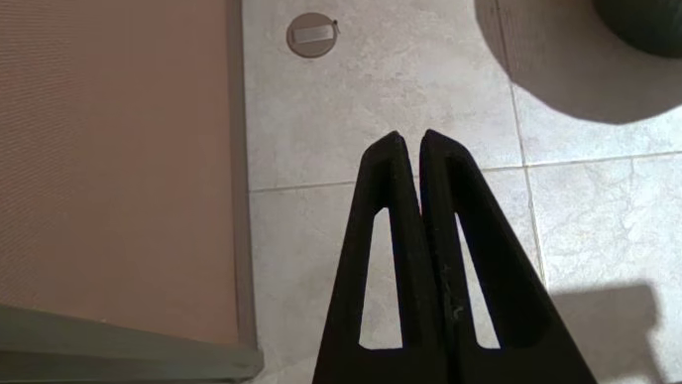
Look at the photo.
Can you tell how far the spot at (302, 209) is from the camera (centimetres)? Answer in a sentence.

The distance from the camera to the spot at (302, 209) is 69.2 centimetres.

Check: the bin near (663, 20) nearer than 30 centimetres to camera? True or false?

False

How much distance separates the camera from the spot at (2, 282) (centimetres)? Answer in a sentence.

The distance from the camera to the spot at (2, 282) is 22.7 centimetres.

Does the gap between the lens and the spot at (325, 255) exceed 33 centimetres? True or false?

True

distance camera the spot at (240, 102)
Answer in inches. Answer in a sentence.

The camera is separated from the spot at (240, 102) by 28.0 inches.

